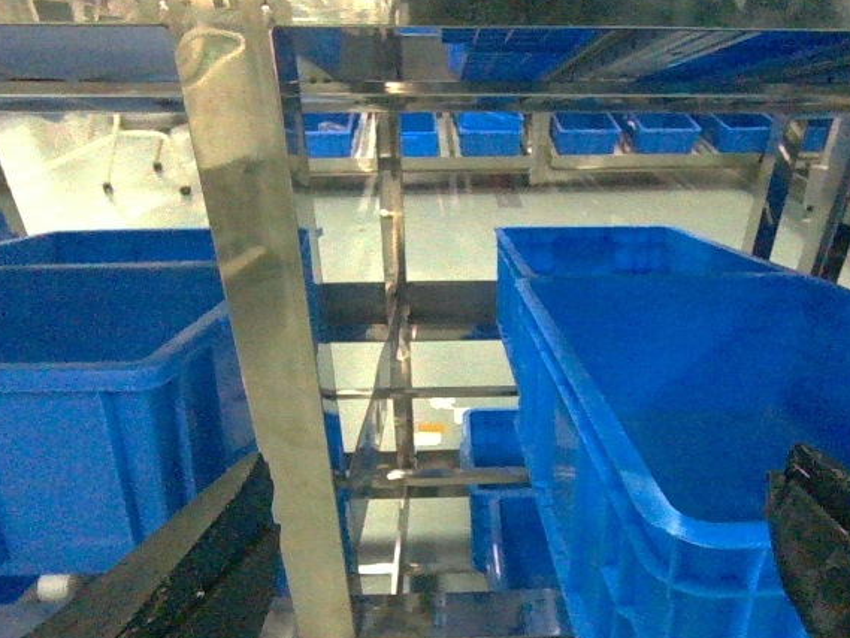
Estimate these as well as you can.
Q: I need to line up with the grey metal shelf rail at (177, 35). How far sideways? A rough figure will do. Reply in plain English.
A: The lateral shift required before the jaws line up with the grey metal shelf rail at (177, 35) is 116 mm left.
Q: Across and up/down, how far is the blue crate at (661, 602) from where the TCP is pointing? A rough figure will do. Reply in plain English.
A: Pointing the fingers straight at the blue crate at (661, 602) calls for a shift of 75 mm right and 165 mm down.
Q: Camera frame question: should the TCP go up or down to point at the grey metal shelf rail at (177, 35)? Reply in plain English.
A: As shown by the wrist cam, the gripper reaches the grey metal shelf rail at (177, 35) in aim by moving up.
Q: how much further forward from the gripper tips to the blue crate at (661, 602)
A rough figure will do. Reply in plain English.
A: For the fingertips to be even with the blue crate at (661, 602), the arm must advance 94 mm.
